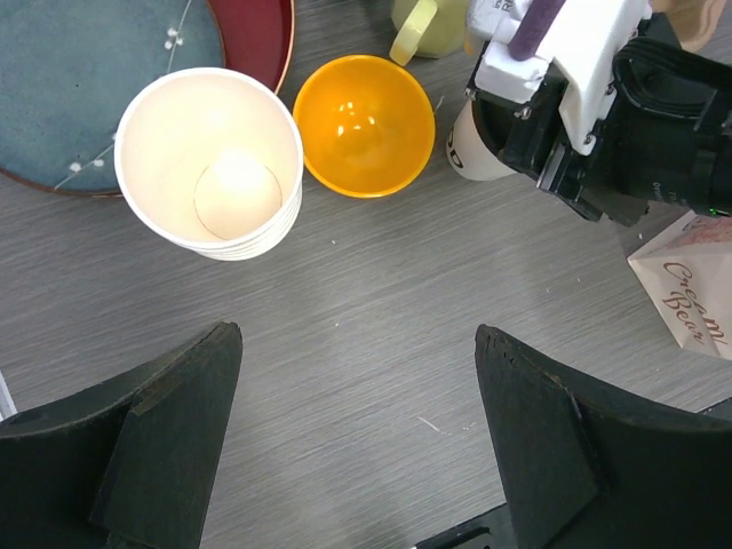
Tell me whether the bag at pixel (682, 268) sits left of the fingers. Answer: no
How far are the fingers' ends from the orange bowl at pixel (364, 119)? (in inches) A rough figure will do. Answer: 11 inches
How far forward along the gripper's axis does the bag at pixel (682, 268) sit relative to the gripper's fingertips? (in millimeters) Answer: 170 millimeters
